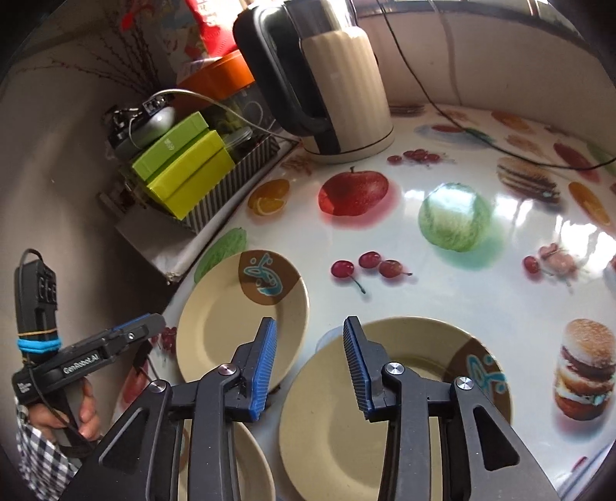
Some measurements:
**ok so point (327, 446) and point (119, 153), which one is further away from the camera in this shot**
Probably point (119, 153).

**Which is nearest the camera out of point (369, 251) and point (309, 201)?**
Closer: point (369, 251)

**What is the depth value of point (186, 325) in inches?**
Roughly 8.6 inches.

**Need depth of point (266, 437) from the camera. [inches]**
Close to 5.6 inches.

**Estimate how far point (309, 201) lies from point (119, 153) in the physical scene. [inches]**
It comes to 14.9 inches.

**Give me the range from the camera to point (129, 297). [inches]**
The camera is 32.0 inches from point (129, 297).

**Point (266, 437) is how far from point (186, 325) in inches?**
I get 5.4 inches.

